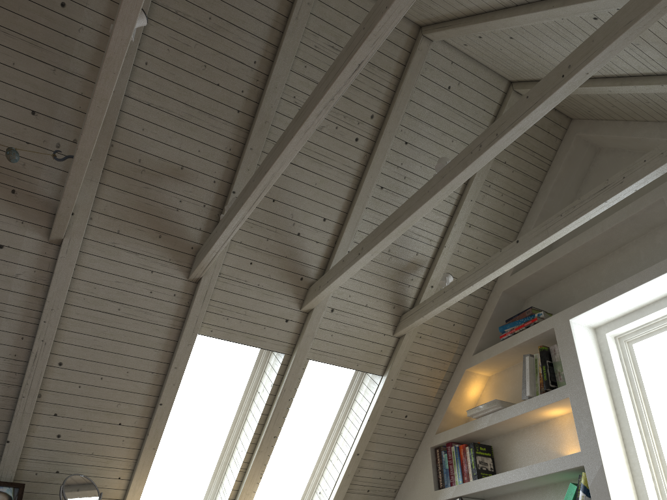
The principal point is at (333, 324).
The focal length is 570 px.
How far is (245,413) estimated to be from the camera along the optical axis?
3281 mm

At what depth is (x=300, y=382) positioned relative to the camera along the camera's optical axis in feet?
11.3

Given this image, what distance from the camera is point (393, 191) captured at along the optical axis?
2930 mm

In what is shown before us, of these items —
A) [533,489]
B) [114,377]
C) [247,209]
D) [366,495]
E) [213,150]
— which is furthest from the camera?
[366,495]

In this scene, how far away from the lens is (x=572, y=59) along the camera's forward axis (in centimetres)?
173

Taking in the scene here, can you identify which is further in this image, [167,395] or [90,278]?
[167,395]

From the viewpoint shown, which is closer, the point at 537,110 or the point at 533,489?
the point at 537,110

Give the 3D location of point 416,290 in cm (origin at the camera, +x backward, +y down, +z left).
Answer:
(-320, -19, -46)

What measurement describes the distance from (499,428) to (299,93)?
2070 mm

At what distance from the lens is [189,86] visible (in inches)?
94.0

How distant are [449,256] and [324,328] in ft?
2.63

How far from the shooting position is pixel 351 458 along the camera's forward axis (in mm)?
3422

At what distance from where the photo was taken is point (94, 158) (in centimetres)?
231

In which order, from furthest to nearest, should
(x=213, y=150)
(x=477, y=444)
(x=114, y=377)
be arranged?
1. (x=477, y=444)
2. (x=114, y=377)
3. (x=213, y=150)

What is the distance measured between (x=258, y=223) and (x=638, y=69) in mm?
1701

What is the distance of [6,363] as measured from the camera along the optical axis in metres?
2.51

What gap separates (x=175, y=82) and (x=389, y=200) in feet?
3.81

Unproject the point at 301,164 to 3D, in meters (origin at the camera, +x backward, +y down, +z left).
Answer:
(-2.69, -0.75, 0.15)

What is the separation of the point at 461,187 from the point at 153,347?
5.89ft

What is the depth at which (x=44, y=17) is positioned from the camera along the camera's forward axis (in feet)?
6.95

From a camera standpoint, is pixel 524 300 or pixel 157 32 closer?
pixel 157 32

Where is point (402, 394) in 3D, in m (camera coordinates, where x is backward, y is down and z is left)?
(-3.45, 0.42, -0.42)

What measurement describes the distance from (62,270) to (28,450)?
3.00 ft
